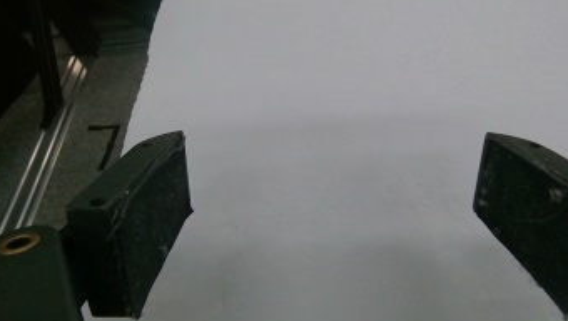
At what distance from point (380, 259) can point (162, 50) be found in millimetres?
185

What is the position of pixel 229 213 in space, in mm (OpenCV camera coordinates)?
(-24, 23, 161)

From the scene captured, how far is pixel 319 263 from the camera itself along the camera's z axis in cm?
14.3

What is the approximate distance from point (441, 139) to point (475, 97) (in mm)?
35

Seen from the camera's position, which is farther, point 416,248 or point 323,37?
point 323,37

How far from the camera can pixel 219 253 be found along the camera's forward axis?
0.150 m

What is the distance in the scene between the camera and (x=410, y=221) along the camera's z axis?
0.487 feet

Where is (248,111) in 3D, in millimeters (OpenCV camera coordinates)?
(-19, -27, 196)

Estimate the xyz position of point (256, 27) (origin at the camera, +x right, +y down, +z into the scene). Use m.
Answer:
(-0.018, -0.089, 0.239)

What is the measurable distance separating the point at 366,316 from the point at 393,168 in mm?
66

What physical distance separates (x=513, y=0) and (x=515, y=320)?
20.1 cm

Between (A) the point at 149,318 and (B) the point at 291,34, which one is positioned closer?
(A) the point at 149,318

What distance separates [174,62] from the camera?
22.7 centimetres

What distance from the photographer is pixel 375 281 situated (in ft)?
0.446

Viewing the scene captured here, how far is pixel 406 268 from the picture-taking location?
13.7 cm

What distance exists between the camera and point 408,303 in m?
0.130

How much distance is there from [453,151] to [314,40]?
11.0 cm

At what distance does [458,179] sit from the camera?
15.7cm

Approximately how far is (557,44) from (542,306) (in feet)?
0.503

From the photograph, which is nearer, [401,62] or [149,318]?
[149,318]

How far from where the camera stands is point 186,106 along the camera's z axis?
0.204m
